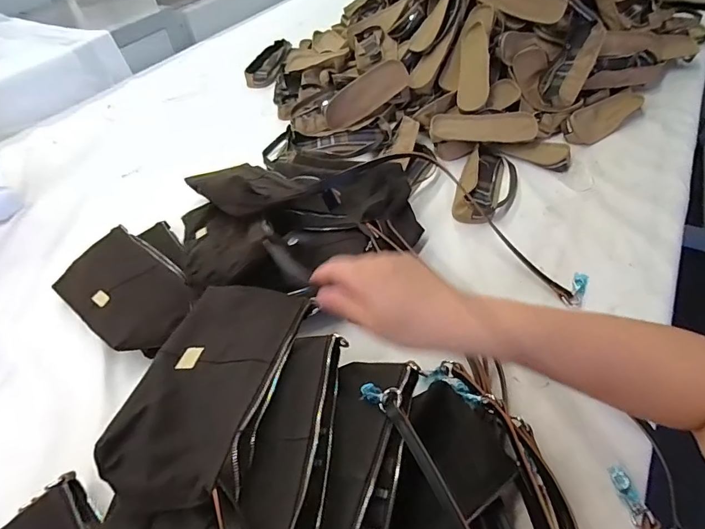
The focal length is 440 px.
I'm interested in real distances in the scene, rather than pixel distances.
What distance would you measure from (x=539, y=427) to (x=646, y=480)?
0.329 feet

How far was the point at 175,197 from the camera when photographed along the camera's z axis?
778 millimetres

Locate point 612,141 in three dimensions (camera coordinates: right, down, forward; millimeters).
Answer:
(456, -215, 719)

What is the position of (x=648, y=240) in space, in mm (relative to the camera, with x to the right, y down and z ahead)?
(411, -34, 574)

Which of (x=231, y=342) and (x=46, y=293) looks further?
(x=46, y=293)

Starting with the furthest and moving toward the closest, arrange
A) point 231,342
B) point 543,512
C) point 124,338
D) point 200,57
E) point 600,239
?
1. point 200,57
2. point 600,239
3. point 124,338
4. point 231,342
5. point 543,512

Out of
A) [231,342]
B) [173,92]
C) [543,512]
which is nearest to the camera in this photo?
[543,512]

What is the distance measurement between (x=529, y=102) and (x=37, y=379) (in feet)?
2.85

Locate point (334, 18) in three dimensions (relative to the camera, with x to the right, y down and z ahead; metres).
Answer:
(-0.050, -0.732, 1.265)

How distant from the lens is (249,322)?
47.3 centimetres

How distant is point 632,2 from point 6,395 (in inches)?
50.39

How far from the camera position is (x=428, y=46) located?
2.739ft

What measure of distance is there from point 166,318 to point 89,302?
11.1 centimetres

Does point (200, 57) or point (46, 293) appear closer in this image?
point (46, 293)

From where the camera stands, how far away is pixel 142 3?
1406mm

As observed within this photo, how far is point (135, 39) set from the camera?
110.0 centimetres

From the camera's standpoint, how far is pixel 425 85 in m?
0.83

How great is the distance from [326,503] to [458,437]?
0.422 feet

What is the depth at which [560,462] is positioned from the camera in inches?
16.47

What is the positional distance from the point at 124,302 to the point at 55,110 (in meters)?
0.68

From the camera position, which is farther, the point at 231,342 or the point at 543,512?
the point at 231,342

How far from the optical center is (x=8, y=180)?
848mm

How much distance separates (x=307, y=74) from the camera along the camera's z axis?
0.95 metres
